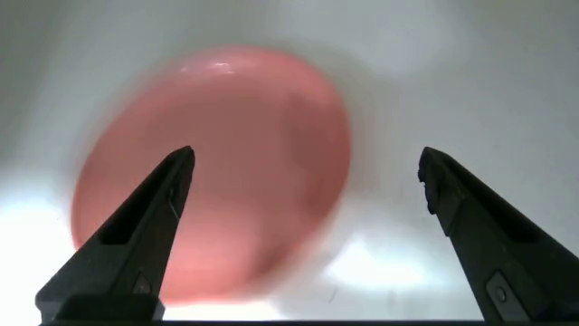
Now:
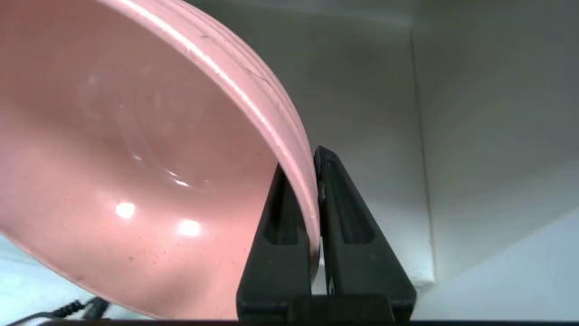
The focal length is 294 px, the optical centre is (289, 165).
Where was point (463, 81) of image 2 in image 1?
out of view
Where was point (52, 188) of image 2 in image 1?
out of view
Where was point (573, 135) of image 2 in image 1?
out of view
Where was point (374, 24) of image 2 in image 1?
out of view
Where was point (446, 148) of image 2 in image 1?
out of view
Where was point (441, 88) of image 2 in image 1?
out of view
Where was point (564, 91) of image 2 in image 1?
out of view
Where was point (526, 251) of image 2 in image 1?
out of view
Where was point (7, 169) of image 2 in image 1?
out of view
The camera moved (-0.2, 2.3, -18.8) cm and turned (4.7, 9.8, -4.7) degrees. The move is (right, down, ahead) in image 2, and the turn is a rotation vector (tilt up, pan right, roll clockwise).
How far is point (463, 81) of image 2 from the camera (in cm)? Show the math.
Match in image 1: out of view, so can't triangulate
Estimated depth ≈ 28.4 cm
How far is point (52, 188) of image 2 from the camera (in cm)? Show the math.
Match in image 1: out of view, so can't triangulate
Estimated depth ≈ 13.6 cm
